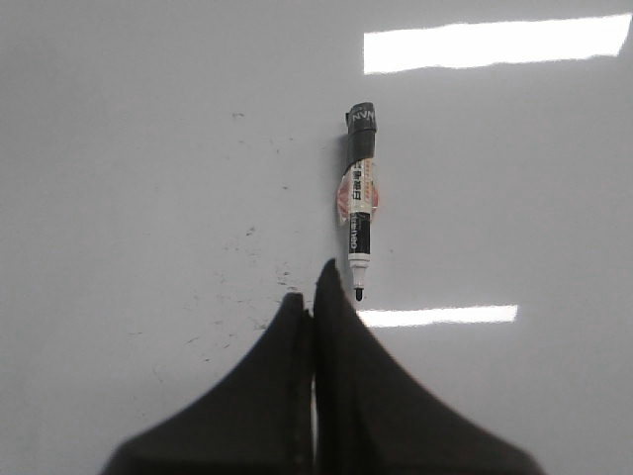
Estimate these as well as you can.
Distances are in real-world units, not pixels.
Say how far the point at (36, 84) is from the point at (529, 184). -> 0.381 m
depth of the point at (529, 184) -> 0.355 m
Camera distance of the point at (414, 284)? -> 0.338 m
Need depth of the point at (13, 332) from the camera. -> 0.331 m
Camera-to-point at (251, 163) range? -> 0.361 m
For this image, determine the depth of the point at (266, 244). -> 0.345 m
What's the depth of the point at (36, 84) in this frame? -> 0.378 m
